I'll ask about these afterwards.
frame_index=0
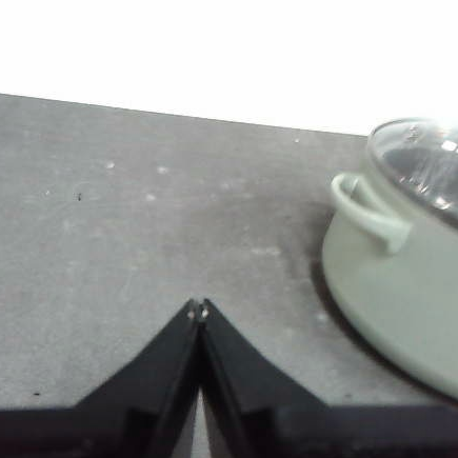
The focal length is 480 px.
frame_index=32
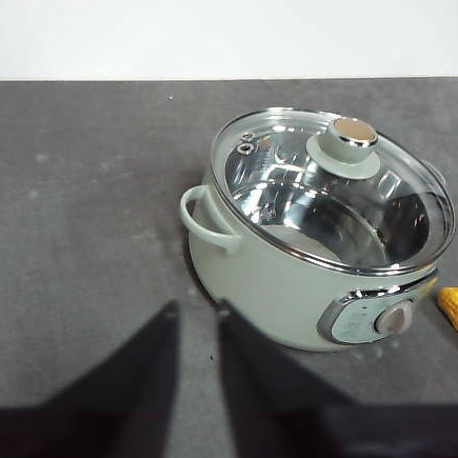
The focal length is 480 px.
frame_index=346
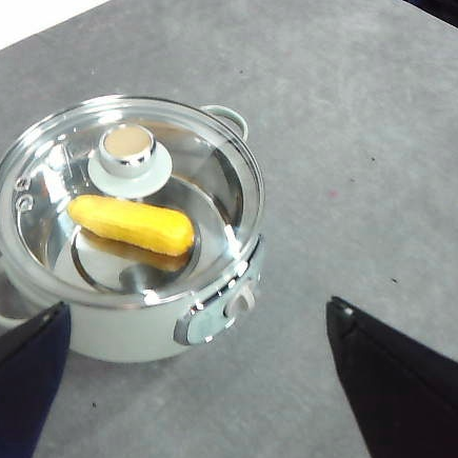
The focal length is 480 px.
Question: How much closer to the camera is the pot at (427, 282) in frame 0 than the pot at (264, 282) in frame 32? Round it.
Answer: 9 cm

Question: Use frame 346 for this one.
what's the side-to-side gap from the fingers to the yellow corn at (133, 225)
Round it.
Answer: left: 6 cm

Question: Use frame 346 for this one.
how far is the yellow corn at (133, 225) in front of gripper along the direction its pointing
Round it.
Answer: around 33 cm

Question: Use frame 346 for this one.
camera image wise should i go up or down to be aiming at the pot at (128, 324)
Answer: down

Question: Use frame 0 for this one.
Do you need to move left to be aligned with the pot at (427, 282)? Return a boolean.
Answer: false

